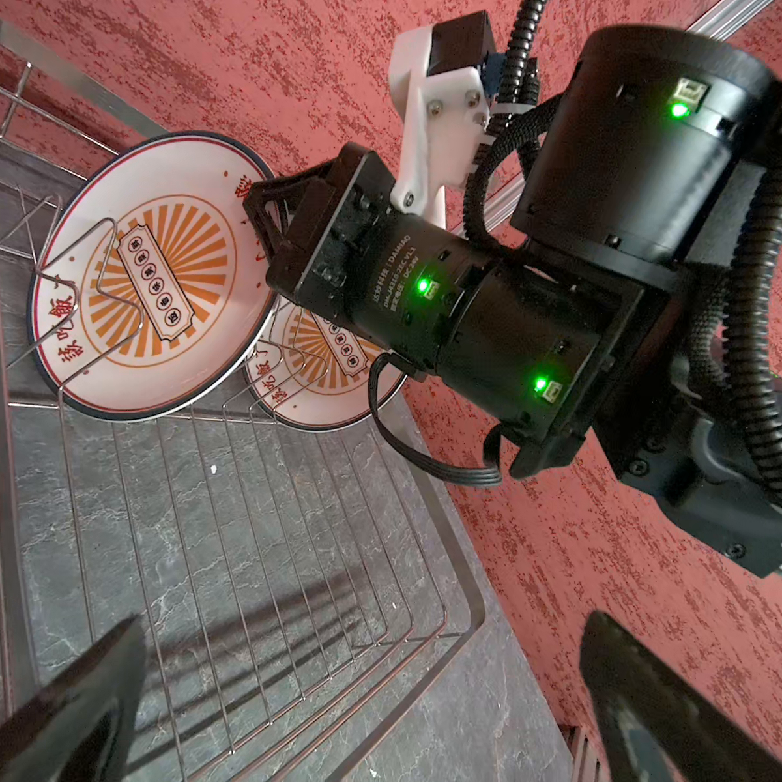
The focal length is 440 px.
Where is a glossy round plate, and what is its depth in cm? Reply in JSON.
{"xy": [158, 324], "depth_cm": 26.9}
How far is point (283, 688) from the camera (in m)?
0.307
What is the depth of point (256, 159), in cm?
26.9
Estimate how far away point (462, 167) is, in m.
0.215
